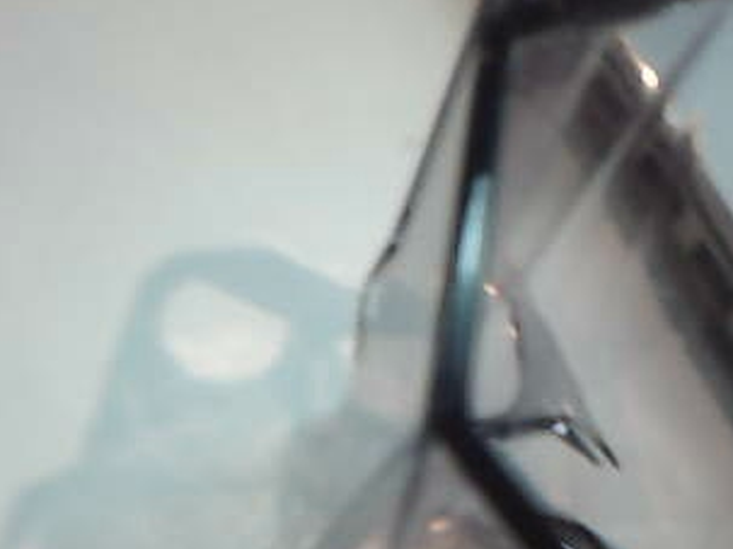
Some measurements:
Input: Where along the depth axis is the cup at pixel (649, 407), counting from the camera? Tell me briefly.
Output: 0.186 m or so.
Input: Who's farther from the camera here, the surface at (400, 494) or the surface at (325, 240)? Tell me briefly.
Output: The surface at (325, 240), I'd say.
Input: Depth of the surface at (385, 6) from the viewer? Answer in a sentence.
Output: The depth is 0.226 m.
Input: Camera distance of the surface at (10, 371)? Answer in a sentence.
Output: I'd say 0.165 m.
